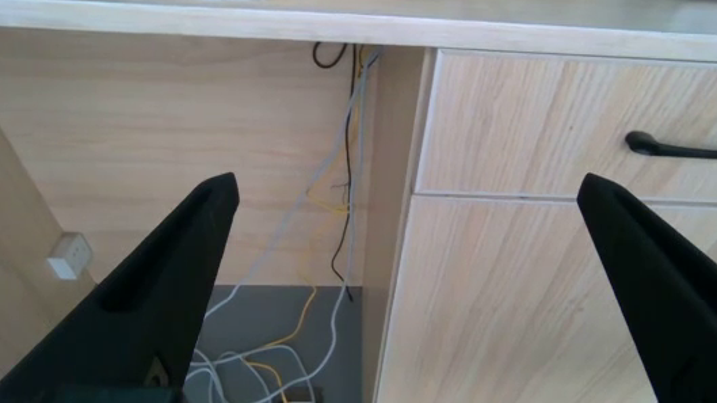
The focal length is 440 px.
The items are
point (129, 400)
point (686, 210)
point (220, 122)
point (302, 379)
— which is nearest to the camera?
point (129, 400)

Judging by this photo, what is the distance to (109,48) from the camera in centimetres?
83.9

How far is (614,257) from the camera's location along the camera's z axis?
11.2cm

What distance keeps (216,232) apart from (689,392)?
0.360 feet

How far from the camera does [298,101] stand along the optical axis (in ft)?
2.959

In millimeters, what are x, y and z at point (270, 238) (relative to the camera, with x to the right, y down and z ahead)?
(-225, 95, 1165)

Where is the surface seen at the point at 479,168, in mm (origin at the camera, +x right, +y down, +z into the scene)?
(95, -25, 351)

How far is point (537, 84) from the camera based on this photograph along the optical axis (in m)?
0.300

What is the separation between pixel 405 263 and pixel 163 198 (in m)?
0.822

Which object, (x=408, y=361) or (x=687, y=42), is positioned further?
(x=408, y=361)

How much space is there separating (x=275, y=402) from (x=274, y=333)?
0.176 meters

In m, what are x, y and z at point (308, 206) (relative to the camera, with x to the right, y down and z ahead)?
(-0.120, 0.015, 1.090)

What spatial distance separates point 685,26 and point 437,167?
189 mm

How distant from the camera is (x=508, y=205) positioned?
379 millimetres

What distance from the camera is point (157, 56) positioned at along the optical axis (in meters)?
0.846

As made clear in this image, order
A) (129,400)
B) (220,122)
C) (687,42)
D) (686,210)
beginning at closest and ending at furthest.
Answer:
(129,400) < (687,42) < (686,210) < (220,122)

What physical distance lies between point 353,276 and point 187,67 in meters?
0.662

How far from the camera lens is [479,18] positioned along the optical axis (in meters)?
0.284

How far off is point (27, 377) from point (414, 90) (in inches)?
11.88

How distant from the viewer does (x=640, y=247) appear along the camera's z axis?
10.0 cm

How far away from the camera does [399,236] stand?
42.0cm

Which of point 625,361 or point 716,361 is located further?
point 625,361

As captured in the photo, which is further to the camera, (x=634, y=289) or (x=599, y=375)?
(x=599, y=375)
